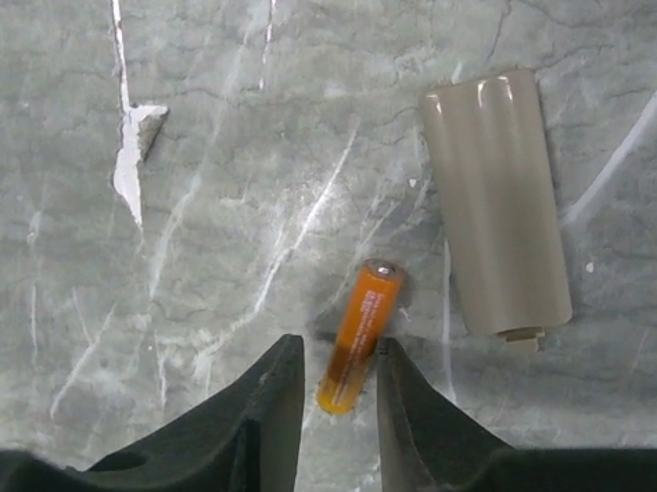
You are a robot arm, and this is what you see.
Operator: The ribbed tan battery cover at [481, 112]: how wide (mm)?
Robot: The ribbed tan battery cover at [481, 112]: about 23mm.
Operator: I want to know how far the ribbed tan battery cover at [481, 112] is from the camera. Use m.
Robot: It's roughly 0.123m from the lens.
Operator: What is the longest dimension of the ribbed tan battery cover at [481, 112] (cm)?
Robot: Somewhere around 6.0cm.
